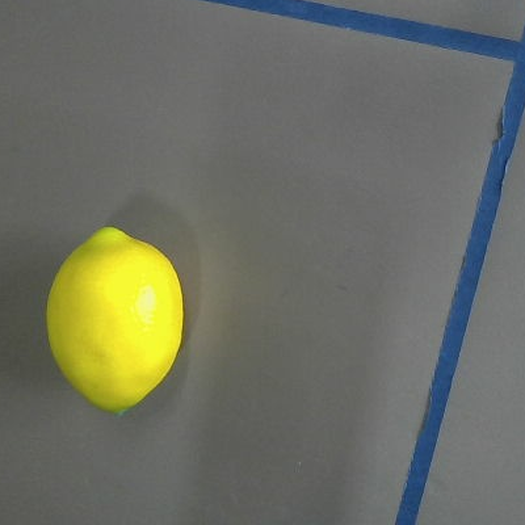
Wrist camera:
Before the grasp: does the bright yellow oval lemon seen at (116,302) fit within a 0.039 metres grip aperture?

No

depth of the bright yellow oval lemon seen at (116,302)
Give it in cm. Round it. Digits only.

29

